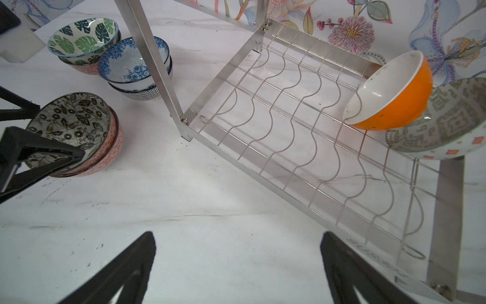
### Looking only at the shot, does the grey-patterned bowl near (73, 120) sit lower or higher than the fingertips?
Higher

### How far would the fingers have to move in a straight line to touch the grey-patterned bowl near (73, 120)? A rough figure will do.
Roughly 314 millimeters

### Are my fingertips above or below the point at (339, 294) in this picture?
Above

